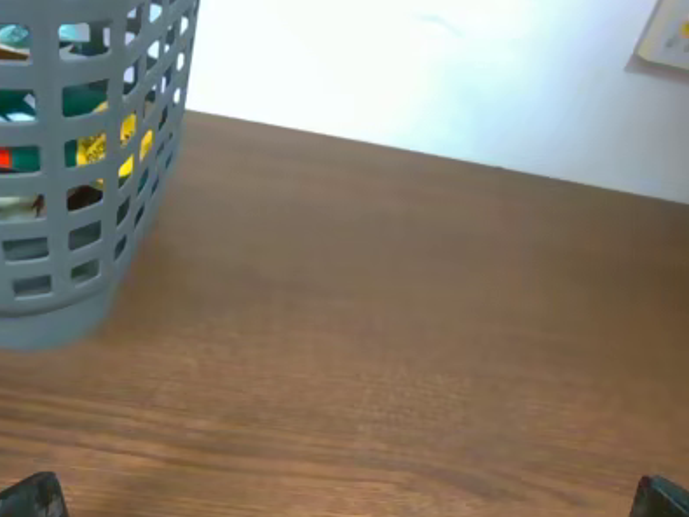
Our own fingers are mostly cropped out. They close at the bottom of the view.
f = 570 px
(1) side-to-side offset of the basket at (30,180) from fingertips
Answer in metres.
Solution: That's 0.130 metres left.
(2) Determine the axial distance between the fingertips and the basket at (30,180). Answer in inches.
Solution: About 6.0 inches.
